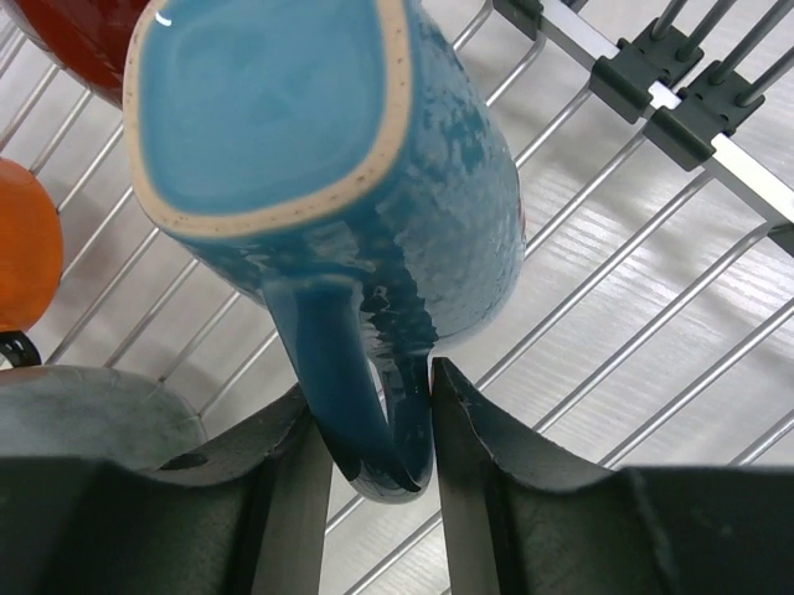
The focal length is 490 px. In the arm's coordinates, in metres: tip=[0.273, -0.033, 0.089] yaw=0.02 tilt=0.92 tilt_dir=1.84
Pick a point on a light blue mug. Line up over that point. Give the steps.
Light blue mug: pixel (324, 149)
Spot straight below the gripper: (437, 348)
Offset right in the picture ≈ 0.016 m (measured parallel to the ground, though from here the point appears left of the landing spot)
Offset up in the picture ≈ 0.042 m
Picture right, in the arm's axes = (cos(yaw), sin(yaw)) = (cos(0.02), sin(0.02)) = (1.000, 0.020)
Picture up, in the arm's axes = (-sin(yaw), cos(yaw)) = (-0.020, 1.000)
Move = offset right × picture right + offset up × picture up = 0.016 × (1.000, 0.020) + 0.042 × (-0.020, 1.000) = (0.015, 0.042) m
Goal = tip + move = (0.273, -0.033) + (0.015, 0.042) = (0.288, 0.009) m
Distance to move = √(0.015² + 0.042²) = 0.045 m
Lined up already (within 0.02 m)? 0.045 ≥ 0.02, so no
